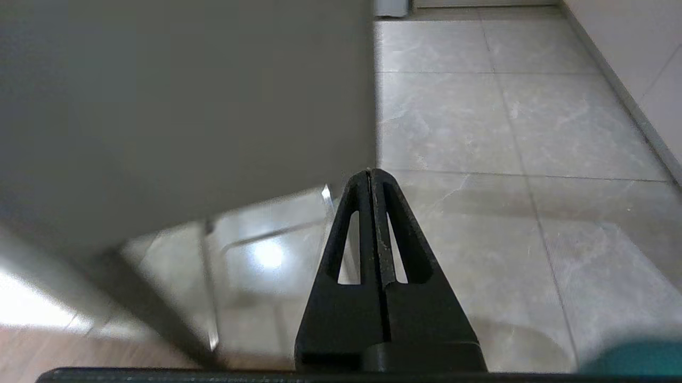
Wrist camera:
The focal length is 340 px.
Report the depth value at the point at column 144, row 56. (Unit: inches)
Around 9.0 in.

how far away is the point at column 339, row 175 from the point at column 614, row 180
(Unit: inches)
Around 42.3 in.

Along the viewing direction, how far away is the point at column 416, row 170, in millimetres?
Around 1136 mm.

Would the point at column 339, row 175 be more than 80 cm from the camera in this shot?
Nope.

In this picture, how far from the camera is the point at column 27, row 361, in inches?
Around 31.7 in.

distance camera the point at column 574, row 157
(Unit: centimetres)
Around 111.9 cm.

